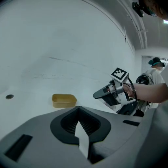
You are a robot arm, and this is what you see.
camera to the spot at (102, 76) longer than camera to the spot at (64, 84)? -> Yes
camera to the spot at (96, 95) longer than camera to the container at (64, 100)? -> No
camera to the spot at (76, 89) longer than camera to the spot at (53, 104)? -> Yes
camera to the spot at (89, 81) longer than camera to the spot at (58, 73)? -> Yes
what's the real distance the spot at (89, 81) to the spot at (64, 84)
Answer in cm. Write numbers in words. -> Twenty-eight centimetres
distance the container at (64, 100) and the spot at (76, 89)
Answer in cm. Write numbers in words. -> Sixteen centimetres
